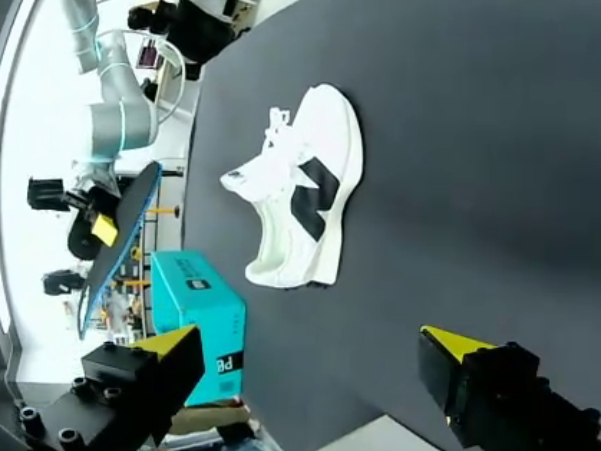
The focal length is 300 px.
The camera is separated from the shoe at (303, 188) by thirty-eight centimetres.
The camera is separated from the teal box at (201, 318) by sixty-one centimetres.
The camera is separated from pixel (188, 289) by sixty-eight centimetres.
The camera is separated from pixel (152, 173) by thirty-one centimetres.
